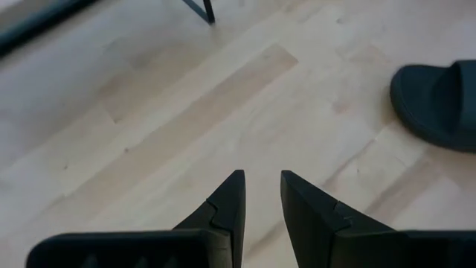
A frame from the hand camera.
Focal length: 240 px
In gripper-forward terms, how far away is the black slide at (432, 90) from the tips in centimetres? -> 18.6cm
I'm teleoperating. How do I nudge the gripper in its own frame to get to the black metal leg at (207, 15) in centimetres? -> 6.5cm to the left, 10.8cm up, 34.0cm forward
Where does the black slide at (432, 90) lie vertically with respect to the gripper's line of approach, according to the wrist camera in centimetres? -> 1.1cm up
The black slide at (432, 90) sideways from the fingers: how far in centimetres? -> 21.6cm to the right
